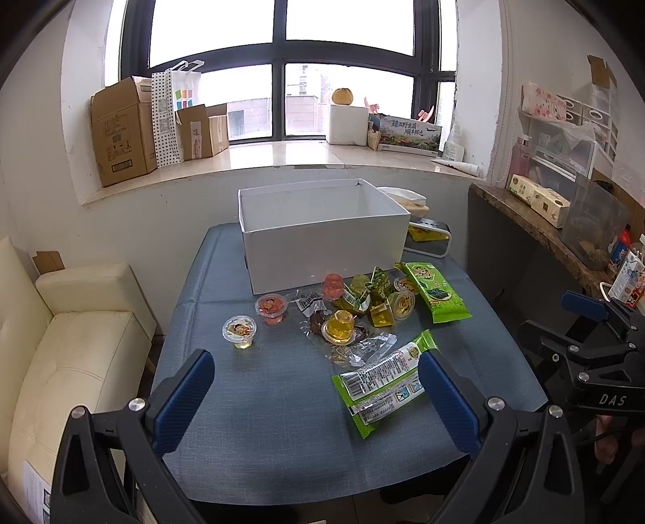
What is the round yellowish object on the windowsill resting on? It is resting on a white box.
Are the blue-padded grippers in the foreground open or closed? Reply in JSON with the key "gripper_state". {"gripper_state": "open"}
Check the photo: how much farther is pixel (185, 250) than the white box at pixel (323, 238)? about 335 mm
Say the depth of pixel (324, 190). about 541 mm
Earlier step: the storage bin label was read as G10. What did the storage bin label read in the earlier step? The storage bin label read G10.
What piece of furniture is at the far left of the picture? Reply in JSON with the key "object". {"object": "cream armchair"}
What distance is the blue table at pixel (258, 407) from the camera at? about 259 mm
